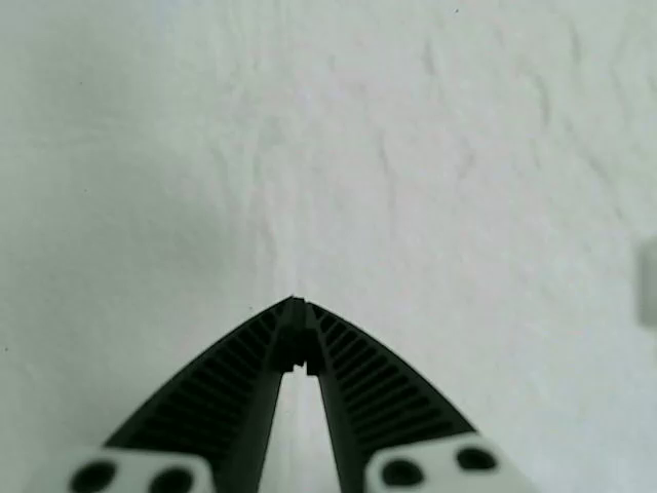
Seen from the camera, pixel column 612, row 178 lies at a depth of 174 mm.
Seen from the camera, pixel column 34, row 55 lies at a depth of 219 mm.
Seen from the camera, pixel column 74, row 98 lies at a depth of 216 mm.
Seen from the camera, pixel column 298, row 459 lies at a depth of 201 mm.
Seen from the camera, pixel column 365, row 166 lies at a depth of 191 mm.
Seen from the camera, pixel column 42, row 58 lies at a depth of 218 mm.
